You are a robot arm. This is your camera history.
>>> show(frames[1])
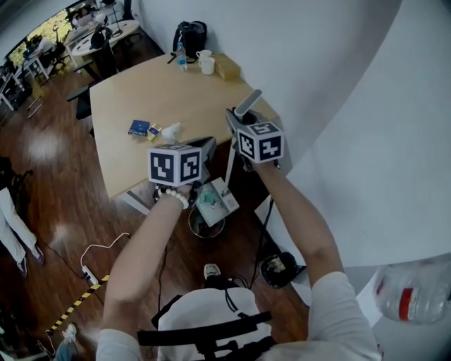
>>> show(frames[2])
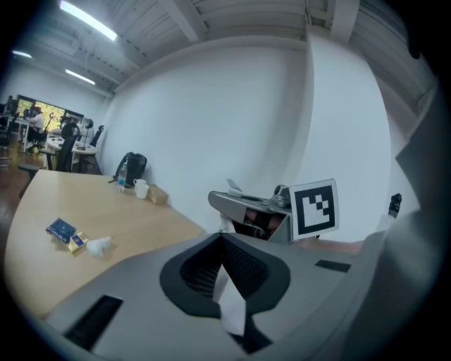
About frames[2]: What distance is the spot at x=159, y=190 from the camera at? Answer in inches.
33.0 inches.
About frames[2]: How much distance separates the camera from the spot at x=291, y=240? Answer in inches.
Looks like 4.4 inches.
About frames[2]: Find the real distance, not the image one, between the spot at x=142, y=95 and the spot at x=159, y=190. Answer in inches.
Just about 68.2 inches.
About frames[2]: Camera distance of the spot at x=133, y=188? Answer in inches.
Estimated at 31.3 inches.
